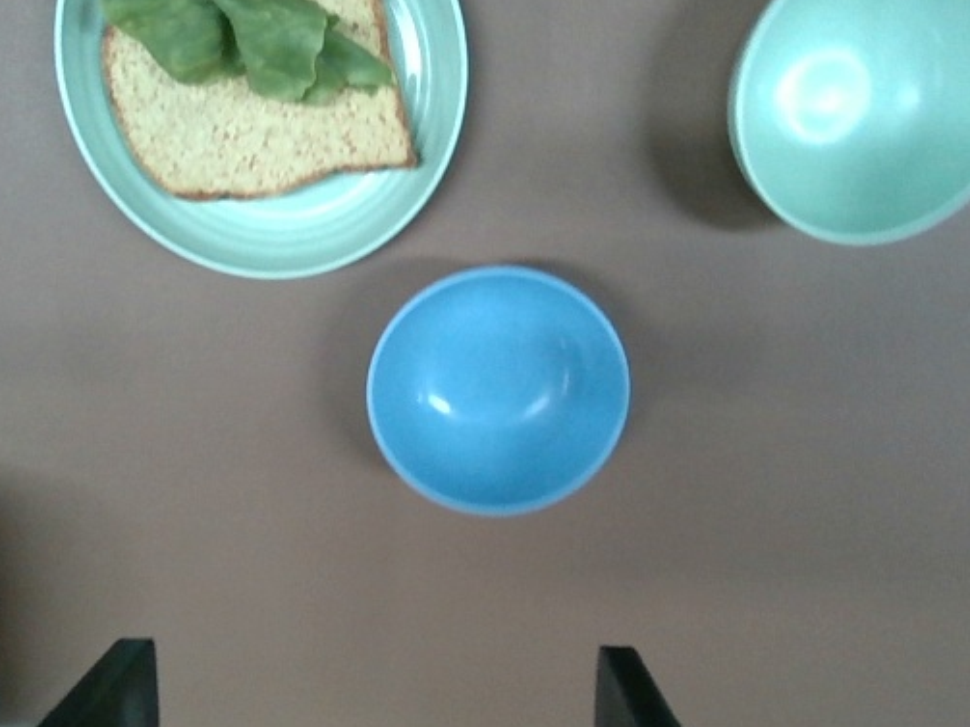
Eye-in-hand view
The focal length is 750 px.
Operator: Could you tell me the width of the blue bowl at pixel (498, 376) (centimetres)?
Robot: I'd estimate 13.8 cm.
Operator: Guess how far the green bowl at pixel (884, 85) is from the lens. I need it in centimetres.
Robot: It's roughly 37.3 cm from the lens.
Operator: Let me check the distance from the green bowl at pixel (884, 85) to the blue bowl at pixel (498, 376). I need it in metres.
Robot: roughly 0.245 m
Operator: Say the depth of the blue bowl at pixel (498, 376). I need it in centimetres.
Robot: 42.9 cm, roughly.
